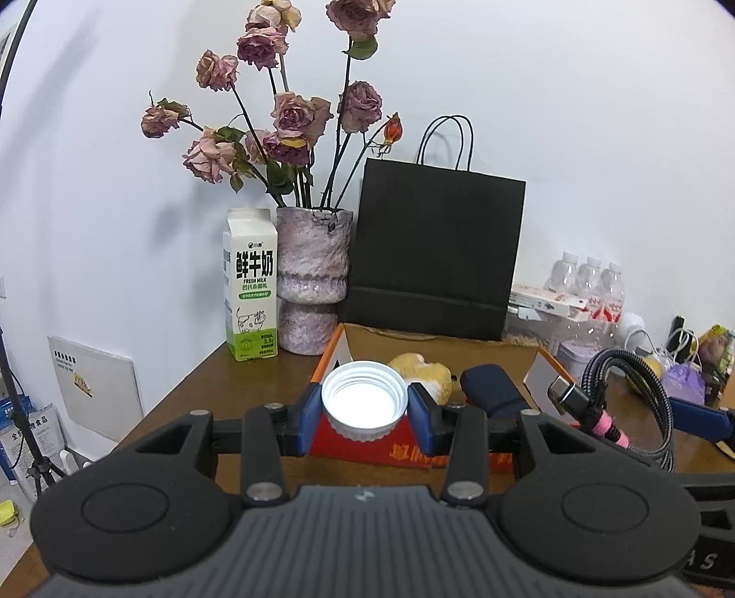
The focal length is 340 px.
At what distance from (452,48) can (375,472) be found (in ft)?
2.31

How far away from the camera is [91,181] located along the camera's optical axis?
2.033 ft

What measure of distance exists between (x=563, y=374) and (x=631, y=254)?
405 millimetres

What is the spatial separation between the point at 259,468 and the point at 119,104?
3.033 ft

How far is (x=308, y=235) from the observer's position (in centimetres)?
49.8

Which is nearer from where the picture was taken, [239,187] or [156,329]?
[239,187]

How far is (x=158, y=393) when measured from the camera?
30.06 inches

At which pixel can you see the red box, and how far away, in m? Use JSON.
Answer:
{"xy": [404, 453], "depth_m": 0.317}

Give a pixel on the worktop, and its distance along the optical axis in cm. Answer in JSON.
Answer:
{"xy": [239, 396], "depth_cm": 42.4}

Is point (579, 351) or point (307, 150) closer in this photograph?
point (307, 150)

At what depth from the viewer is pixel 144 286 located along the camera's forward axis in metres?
0.68

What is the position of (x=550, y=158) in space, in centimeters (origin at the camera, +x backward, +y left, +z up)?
(-54.9, -35.7, 28.7)

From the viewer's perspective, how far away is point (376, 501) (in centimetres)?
5.7

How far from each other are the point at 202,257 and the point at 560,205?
731 mm

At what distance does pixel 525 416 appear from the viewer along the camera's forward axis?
9.6 cm

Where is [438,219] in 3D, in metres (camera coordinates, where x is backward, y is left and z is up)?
(-0.498, -0.109, 0.132)

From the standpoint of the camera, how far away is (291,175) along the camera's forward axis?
48.3 cm

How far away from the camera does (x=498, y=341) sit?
0.51 m

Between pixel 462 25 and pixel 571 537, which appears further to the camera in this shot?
pixel 462 25
